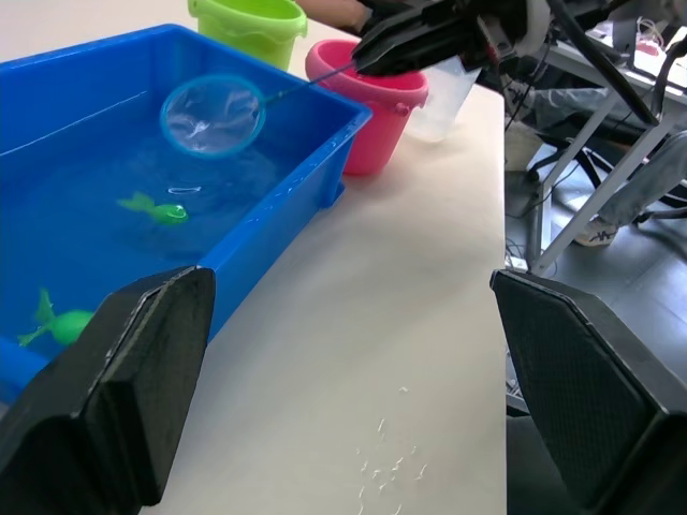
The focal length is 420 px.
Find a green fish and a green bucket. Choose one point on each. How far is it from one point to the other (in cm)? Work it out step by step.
Green fish: pixel (167, 214), depth ≈ 24.8 cm
Green bucket: pixel (261, 27), depth ≈ 34.9 cm
Offset in the image plane ≈ 17.2 cm
Depth offset = 34.9 − 24.8 = 10.1 cm
Distance = √(offset in the image plane² + depth offset²) = √(17.2² + 10.1²) = 19.9 cm
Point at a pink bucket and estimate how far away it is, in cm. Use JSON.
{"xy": [392, 97], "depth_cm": 28.3}
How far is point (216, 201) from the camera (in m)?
0.28
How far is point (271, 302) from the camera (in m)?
0.24
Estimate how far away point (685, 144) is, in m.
1.41
